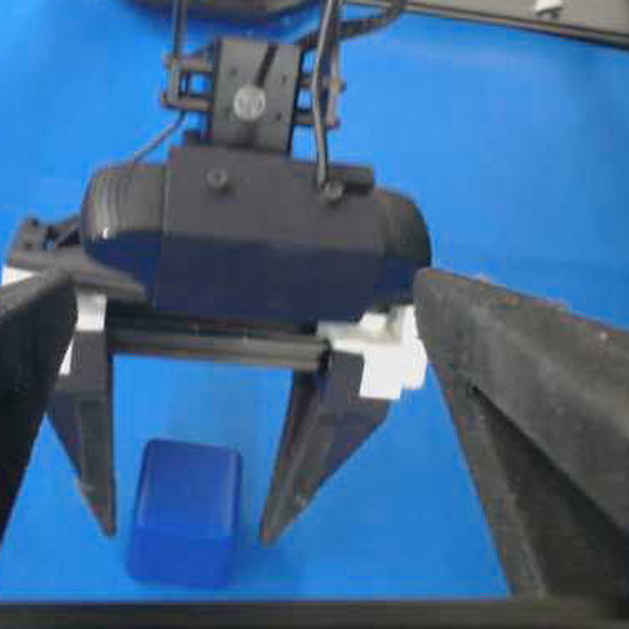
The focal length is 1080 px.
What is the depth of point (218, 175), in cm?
25.1
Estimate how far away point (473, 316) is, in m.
0.124
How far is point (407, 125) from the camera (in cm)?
66.7
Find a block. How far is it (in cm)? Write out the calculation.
Pixel: (183, 510)
Edge pixels: (176, 584), (196, 443)
Size in the image = √((196 - 176)² + (584 - 443)²) = 142 px
True size ≈ 5.3 cm
Depth = focal length × true size / size in the image = 1080 × 5.3 / 142 = 40.3 cm
